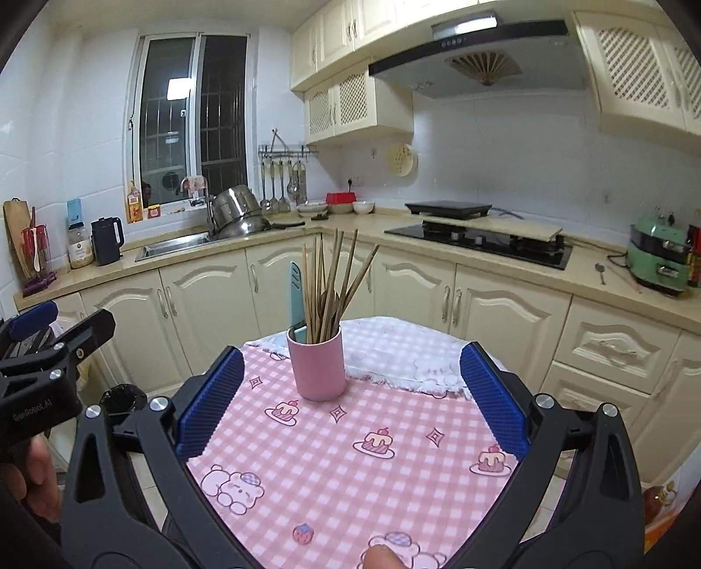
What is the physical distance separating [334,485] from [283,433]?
0.361ft

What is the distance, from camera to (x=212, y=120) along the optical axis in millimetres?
1453

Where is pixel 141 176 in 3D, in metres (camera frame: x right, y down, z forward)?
(-1.347, -0.592, 1.253)

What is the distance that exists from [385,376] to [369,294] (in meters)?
0.829

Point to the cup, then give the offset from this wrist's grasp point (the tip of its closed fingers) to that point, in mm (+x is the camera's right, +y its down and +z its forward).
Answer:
[316,366], offset (-52, 98, 227)

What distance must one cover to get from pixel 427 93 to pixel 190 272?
1.505 meters

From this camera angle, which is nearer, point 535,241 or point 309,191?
point 535,241

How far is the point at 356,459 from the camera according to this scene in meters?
0.275

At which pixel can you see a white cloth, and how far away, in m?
[394,346], 0.511 m

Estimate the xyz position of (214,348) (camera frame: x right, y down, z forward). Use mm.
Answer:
(-698, 397, 1191)

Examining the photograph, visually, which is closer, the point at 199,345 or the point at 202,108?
the point at 199,345

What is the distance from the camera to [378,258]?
1150 millimetres

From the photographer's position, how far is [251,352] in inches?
19.80

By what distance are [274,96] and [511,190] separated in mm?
1659

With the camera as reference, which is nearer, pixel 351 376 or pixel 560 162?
pixel 351 376

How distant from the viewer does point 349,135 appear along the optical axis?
157.7cm

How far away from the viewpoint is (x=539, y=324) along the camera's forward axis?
65.2 centimetres

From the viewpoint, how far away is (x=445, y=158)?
1.363m

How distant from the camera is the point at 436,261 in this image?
0.920 meters
